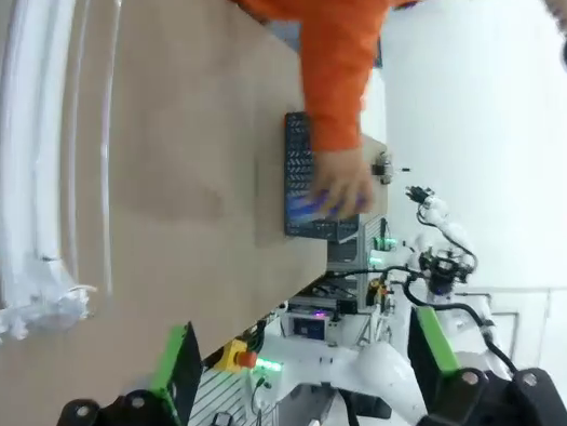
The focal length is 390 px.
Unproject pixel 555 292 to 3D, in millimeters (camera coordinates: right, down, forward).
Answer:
(2975, 865, 3496)

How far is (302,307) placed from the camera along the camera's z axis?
2954 mm

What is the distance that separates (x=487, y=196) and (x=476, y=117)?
85.8 cm

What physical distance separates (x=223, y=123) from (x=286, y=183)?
0.265 m

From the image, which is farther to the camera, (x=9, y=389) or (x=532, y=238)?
(x=532, y=238)

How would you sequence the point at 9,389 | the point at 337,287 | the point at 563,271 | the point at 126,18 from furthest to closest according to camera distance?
the point at 563,271 → the point at 337,287 → the point at 126,18 → the point at 9,389

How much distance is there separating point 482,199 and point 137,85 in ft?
13.387

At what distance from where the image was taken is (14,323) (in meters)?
0.271

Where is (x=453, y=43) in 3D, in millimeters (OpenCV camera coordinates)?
(1876, -1891, 3794)

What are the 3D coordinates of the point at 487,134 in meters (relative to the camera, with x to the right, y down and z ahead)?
(2.180, -0.846, 3.737)

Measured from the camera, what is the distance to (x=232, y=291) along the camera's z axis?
2.183 ft

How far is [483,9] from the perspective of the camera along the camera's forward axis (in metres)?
3.619

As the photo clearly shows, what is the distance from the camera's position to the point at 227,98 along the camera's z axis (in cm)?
62.8

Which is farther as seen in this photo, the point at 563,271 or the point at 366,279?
the point at 563,271

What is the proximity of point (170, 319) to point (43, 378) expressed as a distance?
211mm

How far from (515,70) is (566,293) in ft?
8.239

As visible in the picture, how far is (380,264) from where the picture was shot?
279.6cm

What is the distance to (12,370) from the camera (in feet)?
0.915

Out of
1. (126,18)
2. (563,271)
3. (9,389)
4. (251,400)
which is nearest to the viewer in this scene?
(9,389)

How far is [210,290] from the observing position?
0.596m

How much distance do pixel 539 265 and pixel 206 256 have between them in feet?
13.719

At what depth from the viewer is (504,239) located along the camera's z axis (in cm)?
372.7

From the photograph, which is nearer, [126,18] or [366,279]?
[126,18]
